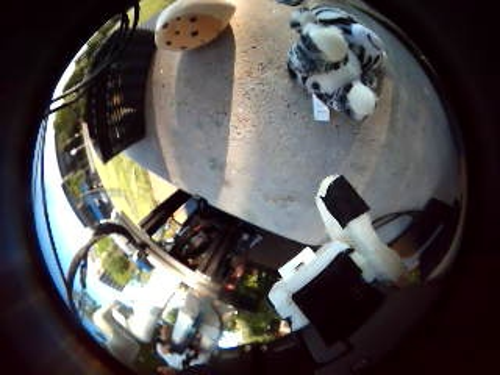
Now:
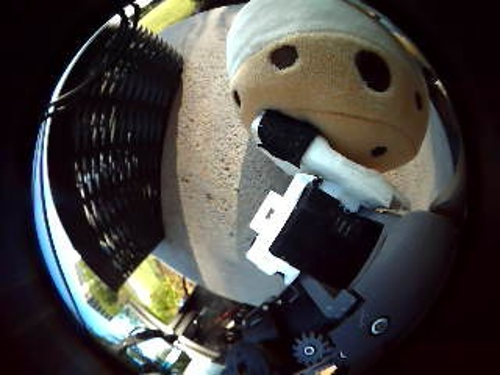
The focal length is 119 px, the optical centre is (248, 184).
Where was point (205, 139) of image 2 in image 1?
[164, 61]
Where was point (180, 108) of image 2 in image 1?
[156, 53]
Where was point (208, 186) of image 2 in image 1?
[163, 81]
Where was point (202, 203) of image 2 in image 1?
[161, 92]
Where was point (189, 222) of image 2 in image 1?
[156, 108]
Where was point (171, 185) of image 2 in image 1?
[149, 90]
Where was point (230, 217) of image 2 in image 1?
[171, 93]
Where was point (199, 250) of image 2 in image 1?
[160, 130]
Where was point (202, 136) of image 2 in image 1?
[163, 61]
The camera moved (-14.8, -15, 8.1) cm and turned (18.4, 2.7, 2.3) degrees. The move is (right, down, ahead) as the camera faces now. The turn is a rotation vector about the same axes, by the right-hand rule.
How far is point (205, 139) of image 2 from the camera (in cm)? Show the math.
In image 1: (164, 61)
Lens distortion: too large to triangulate
Estimated depth ~ 11.2 cm
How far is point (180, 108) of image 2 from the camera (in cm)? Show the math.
In image 1: (156, 53)
Lens distortion: too large to triangulate
Estimated depth ~ 11.0 cm
